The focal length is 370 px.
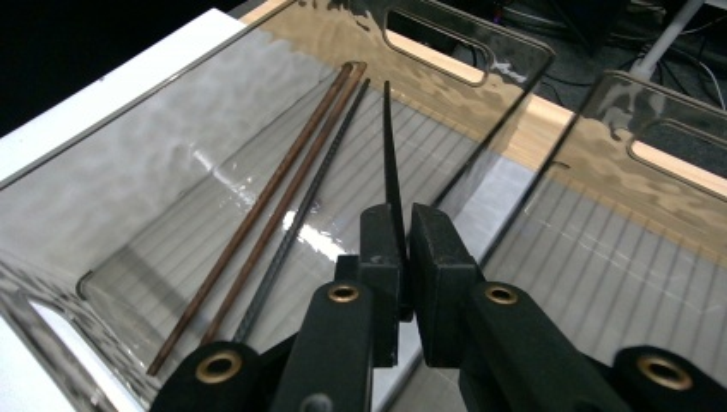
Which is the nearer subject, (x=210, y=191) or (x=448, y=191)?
(x=448, y=191)

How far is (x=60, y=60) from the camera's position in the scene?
347 millimetres

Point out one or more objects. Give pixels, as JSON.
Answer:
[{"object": "thin black chopstick", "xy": [388, 146]}]

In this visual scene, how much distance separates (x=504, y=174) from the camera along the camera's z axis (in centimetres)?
25.1

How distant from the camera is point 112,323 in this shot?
0.203 m

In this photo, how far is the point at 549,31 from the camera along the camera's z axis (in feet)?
4.462

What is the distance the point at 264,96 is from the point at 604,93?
0.685ft

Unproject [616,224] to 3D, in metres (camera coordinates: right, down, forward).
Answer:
(0.158, 0.011, 0.231)

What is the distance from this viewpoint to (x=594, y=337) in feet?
0.642

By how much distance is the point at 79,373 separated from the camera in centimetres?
12.8

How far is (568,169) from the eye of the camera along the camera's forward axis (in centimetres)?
24.7

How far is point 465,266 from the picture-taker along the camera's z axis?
0.073 meters

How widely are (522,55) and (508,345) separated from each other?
0.671 ft

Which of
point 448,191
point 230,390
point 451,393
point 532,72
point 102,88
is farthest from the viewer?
point 102,88

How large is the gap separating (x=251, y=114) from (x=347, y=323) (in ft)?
0.737

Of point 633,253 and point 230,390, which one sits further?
point 633,253

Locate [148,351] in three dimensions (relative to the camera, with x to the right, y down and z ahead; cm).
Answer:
(-11.3, 7.7, 19.5)

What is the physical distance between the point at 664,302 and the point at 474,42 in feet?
0.606
